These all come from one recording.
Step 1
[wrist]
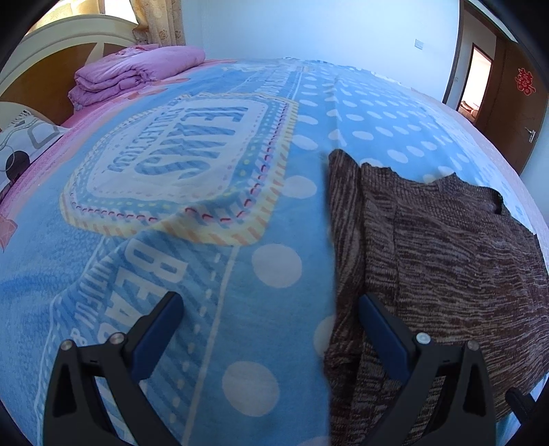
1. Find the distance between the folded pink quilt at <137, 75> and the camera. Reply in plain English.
The folded pink quilt at <137, 75> sits about 458 millimetres away.
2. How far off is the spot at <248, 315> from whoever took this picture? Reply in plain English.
Maybe 105 millimetres.
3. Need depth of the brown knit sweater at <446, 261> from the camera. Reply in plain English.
About 118 millimetres.
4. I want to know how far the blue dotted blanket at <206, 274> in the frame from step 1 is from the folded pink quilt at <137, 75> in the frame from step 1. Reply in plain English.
773 millimetres
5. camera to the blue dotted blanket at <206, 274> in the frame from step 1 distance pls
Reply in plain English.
Estimated at 118 millimetres.
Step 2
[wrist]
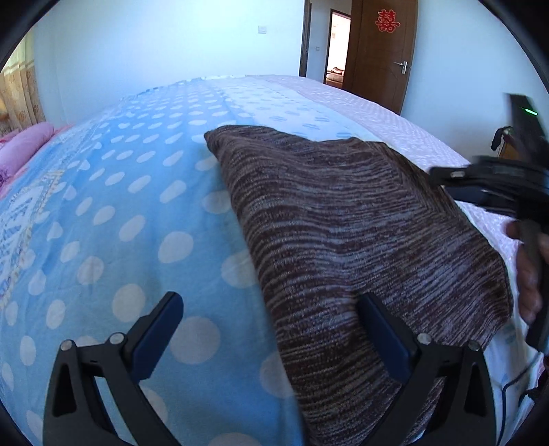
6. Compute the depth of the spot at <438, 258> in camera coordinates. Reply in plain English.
It's about 130 millimetres away.
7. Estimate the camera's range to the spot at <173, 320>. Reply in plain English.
Roughly 92 millimetres.
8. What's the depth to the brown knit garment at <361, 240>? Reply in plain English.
Somewhere near 137 millimetres.
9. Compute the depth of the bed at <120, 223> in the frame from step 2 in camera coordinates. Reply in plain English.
Approximately 161 millimetres.
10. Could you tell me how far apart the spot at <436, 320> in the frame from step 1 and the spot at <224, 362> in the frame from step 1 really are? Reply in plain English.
Close to 128 millimetres.
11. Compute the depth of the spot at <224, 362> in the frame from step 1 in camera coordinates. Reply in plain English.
About 90 millimetres from the camera.
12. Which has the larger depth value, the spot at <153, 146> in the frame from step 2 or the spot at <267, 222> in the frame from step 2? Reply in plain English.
The spot at <153, 146> in the frame from step 2, by depth.
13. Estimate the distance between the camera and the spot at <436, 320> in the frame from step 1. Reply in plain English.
It's about 93 millimetres away.
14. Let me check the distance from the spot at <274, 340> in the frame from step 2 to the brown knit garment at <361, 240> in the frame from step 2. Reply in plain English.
roughly 87 millimetres
